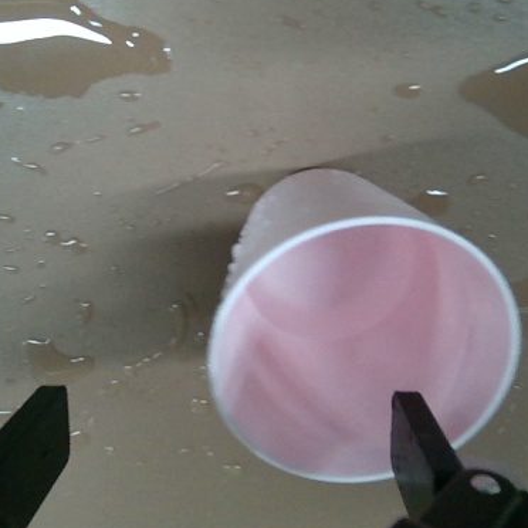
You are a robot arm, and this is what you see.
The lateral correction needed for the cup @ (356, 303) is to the right.
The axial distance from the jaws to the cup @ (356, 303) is 4.8 centimeters.
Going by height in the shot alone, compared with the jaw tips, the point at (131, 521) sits lower.
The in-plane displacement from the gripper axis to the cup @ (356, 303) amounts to 4.5 centimeters right and 2.4 centimeters up.
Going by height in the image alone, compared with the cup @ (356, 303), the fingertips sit lower.
